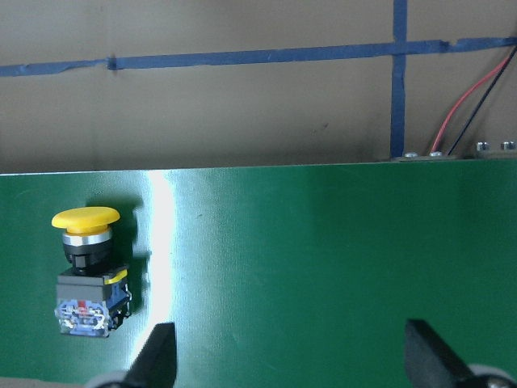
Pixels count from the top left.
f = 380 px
the yellow-capped button @ column 85, row 221 depth along approach from the gripper tips:
3.1 inches.
the yellow-capped button @ column 85, row 221 lateral side relative to the gripper:
Left.
required vertical gripper shift to the yellow-capped button @ column 85, row 221, wrist frame:
1.2 inches up.
